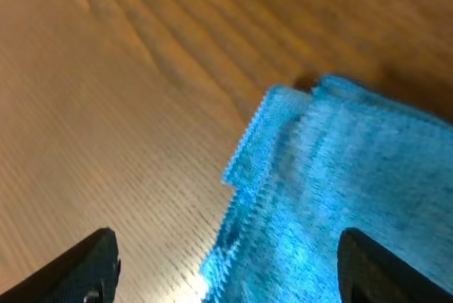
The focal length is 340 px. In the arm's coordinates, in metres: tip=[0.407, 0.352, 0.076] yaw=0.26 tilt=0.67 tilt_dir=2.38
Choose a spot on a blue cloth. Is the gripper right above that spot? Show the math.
Blue cloth: at (421, 205)
Where the gripper would land: (266, 231)
Error right in the picture ≈ 0.054 m
Error up in the picture ≈ 0.013 m
Picture right, in the arm's axes = (cos(yaw), sin(yaw)) = (cos(0.26), sin(0.26)) = (0.966, 0.257)
Picture up, in the arm's axes = (-sin(yaw), cos(yaw)) = (-0.257, 0.966)
Move = error right × picture right + error up × picture up = 0.054 × (0.966, 0.257) + 0.013 × (-0.257, 0.966) = (0.049, 0.026) m
New position = tip + move = (0.407, 0.352) + (0.049, 0.026) = (0.456, 0.378) m
Length of the move = √(0.049² + 0.026²) = 0.055 m
Lined up (within 0.02 m)? 0.055 ≥ 0.02, so no
